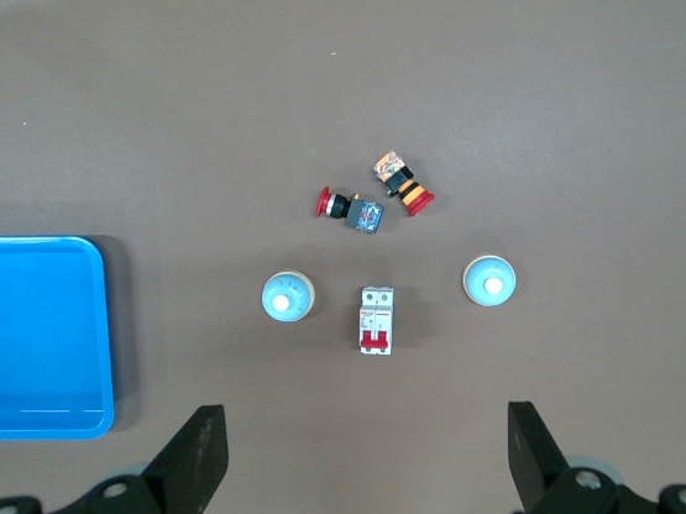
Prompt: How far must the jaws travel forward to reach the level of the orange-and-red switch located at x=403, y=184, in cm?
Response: Approx. 42.0 centimeters.

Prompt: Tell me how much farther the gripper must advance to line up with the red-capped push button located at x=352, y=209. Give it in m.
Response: Approx. 0.416 meters.

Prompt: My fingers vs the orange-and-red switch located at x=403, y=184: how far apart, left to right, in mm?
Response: Right: 21 millimeters.

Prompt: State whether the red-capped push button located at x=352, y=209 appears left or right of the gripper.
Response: Left.

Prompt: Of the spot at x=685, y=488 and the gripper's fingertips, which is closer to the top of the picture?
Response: The gripper's fingertips.

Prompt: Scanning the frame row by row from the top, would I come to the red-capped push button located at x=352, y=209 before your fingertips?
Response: Yes.

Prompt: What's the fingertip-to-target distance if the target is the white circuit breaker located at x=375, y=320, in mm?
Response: Approx. 385 millimeters.

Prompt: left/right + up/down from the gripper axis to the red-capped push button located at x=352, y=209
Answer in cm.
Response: Left: 3.9 centimeters, then up: 4.6 centimeters.

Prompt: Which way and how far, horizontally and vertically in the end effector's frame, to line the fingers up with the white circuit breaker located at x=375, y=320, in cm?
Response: Left: 1.2 centimeters, then down: 7.9 centimeters.

